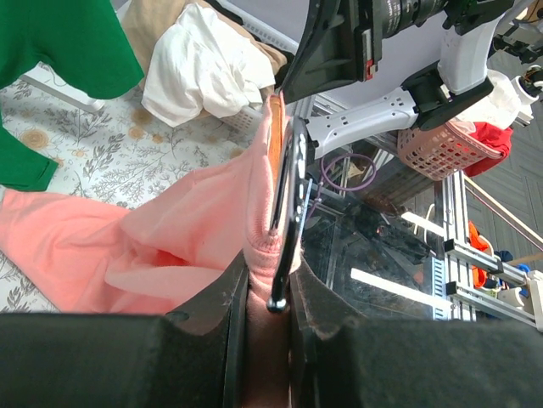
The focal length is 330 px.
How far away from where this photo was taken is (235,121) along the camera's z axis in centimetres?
67.8

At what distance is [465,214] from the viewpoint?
0.903 meters

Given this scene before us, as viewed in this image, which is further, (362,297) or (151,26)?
(362,297)

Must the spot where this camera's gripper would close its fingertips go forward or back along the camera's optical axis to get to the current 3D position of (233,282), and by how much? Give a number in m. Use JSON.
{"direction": "back", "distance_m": 0.053}

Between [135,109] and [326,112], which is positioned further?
[326,112]

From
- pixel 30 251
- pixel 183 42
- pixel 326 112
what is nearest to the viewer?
pixel 30 251

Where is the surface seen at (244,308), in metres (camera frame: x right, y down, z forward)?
(-0.008, 0.028, 0.091)

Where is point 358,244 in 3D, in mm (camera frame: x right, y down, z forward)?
(186, 78, 723)

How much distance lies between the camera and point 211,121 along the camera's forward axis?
27.60 inches

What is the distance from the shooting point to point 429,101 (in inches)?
22.14

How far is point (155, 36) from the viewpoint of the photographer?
539 millimetres

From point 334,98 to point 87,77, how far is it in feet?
2.051

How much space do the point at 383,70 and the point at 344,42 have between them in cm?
56.4

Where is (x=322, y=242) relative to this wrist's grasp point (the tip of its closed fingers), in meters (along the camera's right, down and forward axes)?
(0.106, 0.052, 0.537)

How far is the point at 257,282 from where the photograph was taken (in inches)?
4.20

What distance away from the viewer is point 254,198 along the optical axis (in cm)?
12.0

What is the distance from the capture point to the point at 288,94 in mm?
336

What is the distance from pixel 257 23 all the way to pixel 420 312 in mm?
731

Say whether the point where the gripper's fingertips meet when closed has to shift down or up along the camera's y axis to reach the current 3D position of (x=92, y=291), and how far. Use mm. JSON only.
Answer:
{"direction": "down", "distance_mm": 104}

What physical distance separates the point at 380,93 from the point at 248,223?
33.75 inches

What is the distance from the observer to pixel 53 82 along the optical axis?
579mm

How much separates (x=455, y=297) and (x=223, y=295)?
2.647 feet

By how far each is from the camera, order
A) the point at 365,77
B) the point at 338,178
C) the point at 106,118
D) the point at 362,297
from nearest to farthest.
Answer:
the point at 365,77 < the point at 106,118 < the point at 362,297 < the point at 338,178

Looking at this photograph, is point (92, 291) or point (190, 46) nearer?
point (92, 291)

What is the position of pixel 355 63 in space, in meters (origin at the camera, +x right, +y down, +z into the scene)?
(0.083, -0.147, 0.331)

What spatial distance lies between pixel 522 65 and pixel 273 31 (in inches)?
40.72

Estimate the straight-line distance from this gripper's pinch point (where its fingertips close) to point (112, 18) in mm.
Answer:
382
